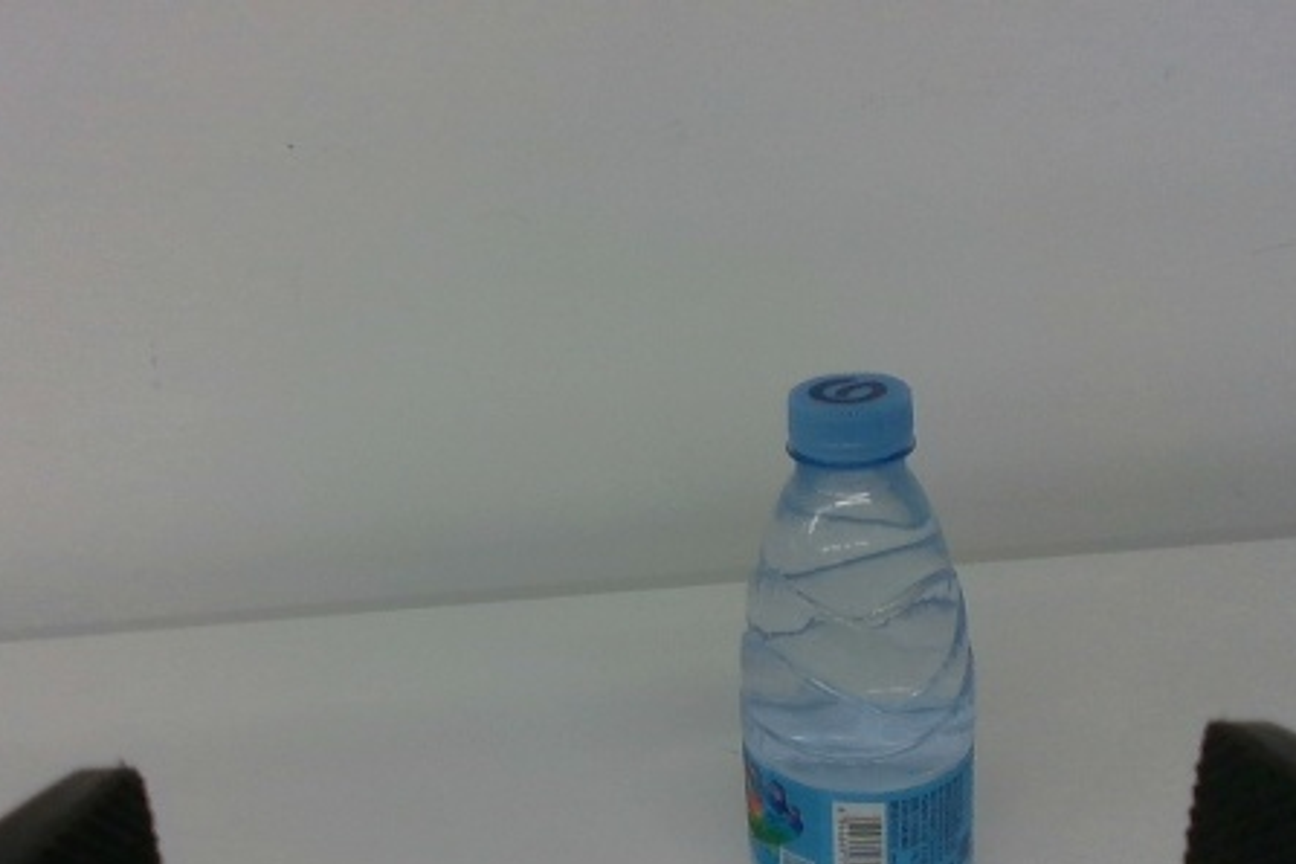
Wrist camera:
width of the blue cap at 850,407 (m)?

0.029 metres or so.

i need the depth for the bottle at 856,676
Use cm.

About 33.1 centimetres.

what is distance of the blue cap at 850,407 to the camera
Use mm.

It's about 309 millimetres away.

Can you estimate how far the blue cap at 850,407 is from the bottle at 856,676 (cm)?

Somewhere around 7.0 centimetres.

